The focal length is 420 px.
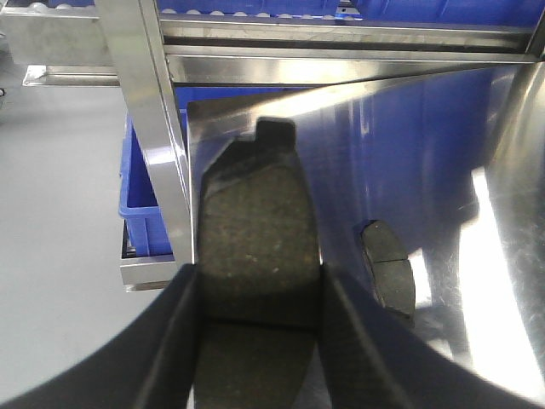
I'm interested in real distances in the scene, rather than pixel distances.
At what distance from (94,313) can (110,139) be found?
2.709ft

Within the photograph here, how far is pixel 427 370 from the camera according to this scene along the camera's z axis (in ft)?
0.22

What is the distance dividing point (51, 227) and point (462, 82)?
1.34 m

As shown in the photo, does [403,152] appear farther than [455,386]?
Yes

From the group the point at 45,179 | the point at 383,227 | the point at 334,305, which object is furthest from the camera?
the point at 45,179

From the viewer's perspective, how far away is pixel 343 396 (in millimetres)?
90

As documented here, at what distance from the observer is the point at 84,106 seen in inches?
77.07

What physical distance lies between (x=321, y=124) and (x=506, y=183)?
0.22 m

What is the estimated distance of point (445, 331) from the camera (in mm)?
344

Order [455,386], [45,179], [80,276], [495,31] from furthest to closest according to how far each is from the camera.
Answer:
1. [45,179]
2. [80,276]
3. [495,31]
4. [455,386]

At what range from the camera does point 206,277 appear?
108 millimetres

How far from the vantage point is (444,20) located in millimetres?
671

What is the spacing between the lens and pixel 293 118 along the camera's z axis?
55.5cm

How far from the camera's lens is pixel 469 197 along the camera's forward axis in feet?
1.46

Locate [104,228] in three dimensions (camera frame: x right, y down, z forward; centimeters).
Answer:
(-53.8, 14.6, 143.4)

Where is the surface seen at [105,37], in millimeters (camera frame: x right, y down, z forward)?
(-186, -176, 498)

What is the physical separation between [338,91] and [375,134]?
10.6cm

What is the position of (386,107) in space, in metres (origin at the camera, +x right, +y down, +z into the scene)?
(0.167, -0.105, 0.566)

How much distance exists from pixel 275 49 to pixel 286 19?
0.166 feet

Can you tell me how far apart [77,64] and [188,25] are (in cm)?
15.8

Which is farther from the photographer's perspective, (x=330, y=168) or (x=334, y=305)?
(x=330, y=168)

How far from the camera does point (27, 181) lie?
161.1 centimetres

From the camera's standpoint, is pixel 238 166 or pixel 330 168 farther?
pixel 330 168
